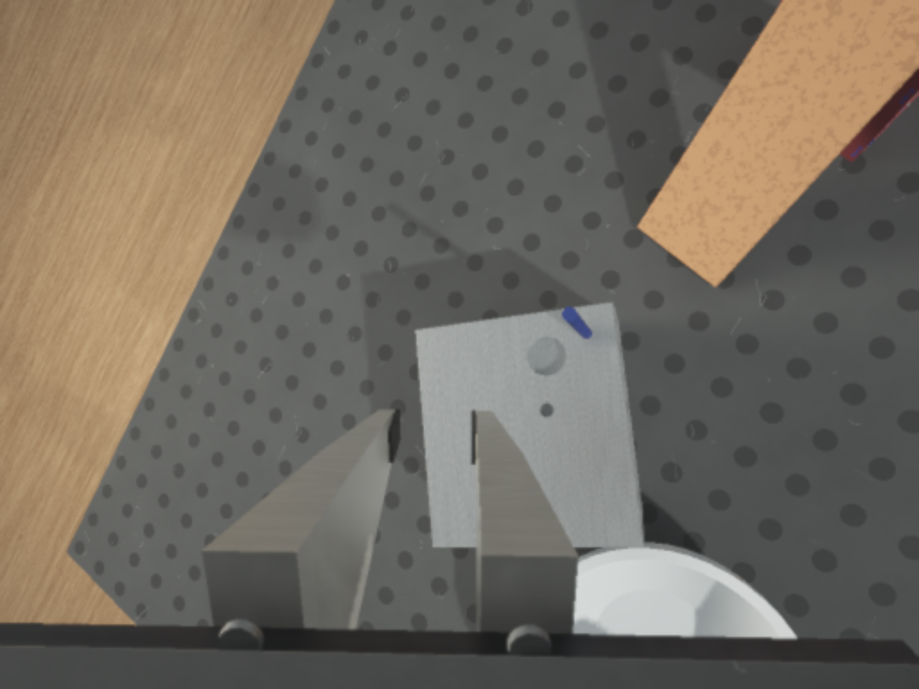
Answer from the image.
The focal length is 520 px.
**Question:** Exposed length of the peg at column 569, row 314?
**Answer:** 0.062 m

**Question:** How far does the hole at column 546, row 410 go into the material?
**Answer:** 0.007 m

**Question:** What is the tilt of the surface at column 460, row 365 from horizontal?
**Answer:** 0 deg

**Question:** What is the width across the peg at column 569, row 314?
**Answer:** 0.005 m

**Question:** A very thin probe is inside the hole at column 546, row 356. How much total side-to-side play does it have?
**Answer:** 0.018 m

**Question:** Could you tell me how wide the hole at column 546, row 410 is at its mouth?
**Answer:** 0.006 m

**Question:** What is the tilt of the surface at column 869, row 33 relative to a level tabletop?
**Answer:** 48 deg

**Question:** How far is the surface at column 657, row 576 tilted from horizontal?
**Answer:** 35 deg

